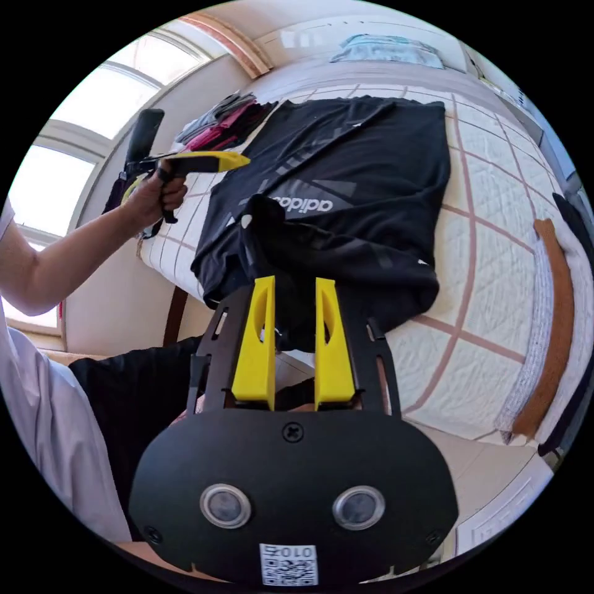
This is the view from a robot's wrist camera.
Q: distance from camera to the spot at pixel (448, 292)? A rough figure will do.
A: 0.19 meters
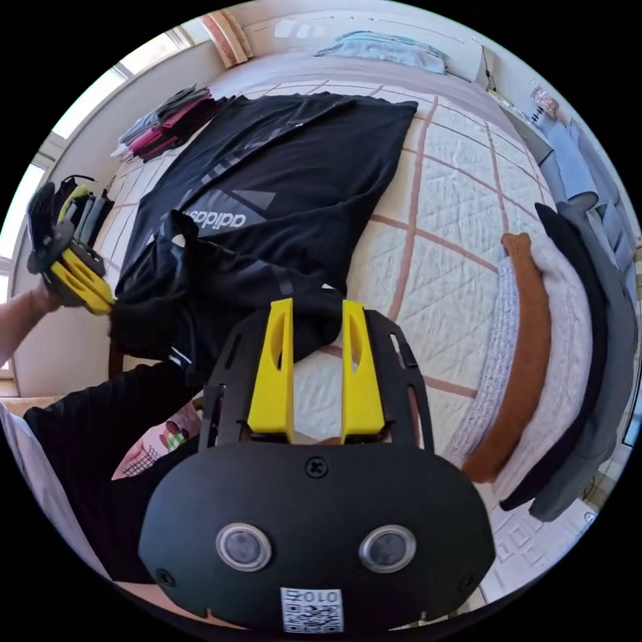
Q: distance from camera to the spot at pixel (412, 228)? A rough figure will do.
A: 0.22 meters
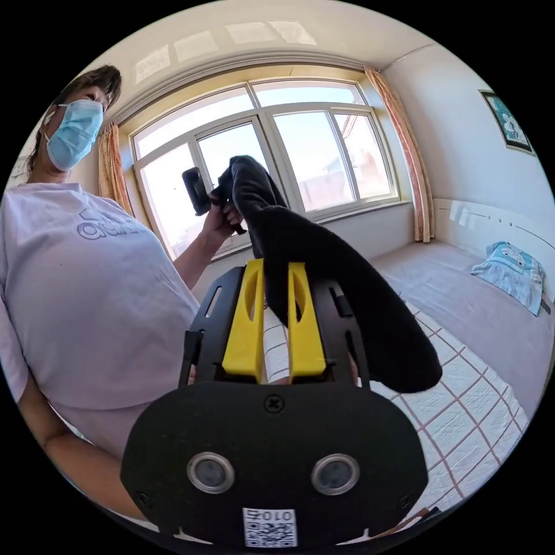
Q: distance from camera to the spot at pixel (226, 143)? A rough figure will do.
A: 1.26 meters
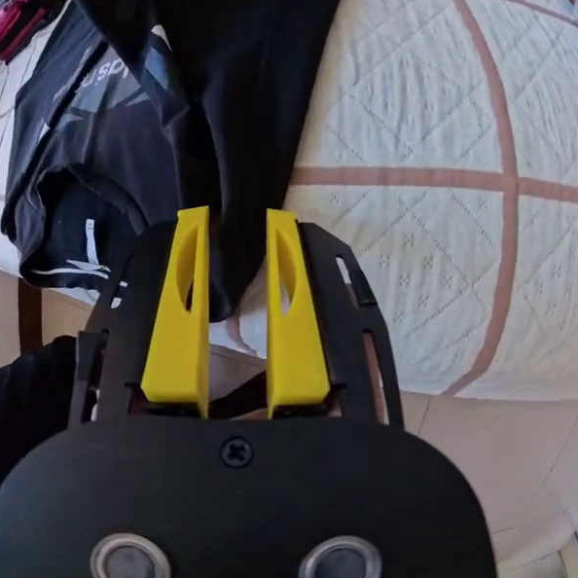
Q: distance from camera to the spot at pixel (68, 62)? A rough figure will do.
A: 0.21 meters
